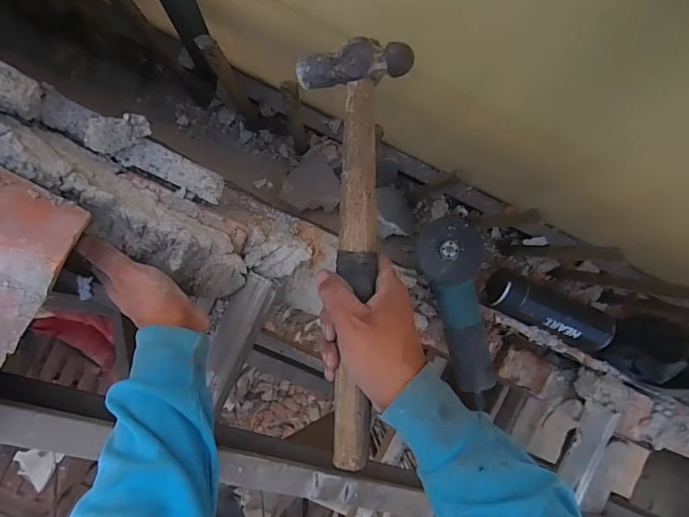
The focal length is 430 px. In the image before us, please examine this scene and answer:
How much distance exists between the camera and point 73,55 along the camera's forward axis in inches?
28.33

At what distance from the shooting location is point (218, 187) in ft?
1.482

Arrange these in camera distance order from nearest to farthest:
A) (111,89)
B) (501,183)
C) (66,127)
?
(66,127), (111,89), (501,183)

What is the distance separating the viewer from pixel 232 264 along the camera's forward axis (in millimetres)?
452

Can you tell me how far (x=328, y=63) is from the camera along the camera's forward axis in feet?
1.166

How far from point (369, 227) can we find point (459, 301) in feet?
1.261

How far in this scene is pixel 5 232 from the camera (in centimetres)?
32.5

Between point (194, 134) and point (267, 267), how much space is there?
0.384 metres

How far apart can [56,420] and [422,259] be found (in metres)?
0.507

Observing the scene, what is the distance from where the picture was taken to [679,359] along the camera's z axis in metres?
0.704

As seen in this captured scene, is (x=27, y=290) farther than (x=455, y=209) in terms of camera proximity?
No

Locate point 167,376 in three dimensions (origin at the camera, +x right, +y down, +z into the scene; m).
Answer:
(-0.140, 0.094, 0.343)

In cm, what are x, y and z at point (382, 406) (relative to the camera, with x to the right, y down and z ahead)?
(2.6, 10.3, 30.1)

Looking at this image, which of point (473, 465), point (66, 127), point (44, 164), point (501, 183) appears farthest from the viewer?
point (501, 183)

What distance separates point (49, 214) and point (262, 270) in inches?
8.11

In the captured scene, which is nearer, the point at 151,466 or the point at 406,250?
the point at 151,466

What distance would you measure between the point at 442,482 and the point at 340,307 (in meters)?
0.132

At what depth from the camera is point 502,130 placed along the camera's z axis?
0.995 m

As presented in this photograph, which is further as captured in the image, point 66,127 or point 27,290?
point 66,127

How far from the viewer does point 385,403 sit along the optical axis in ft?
0.980

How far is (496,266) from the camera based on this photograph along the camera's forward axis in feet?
2.638

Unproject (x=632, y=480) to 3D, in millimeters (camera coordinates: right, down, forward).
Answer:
(977, 753, 1469)

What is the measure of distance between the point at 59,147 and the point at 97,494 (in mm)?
290
